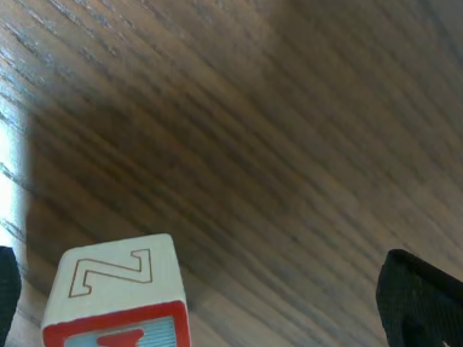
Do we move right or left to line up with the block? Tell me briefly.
Going by the photo, left.
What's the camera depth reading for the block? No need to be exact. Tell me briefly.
The camera is 8 cm from the block.
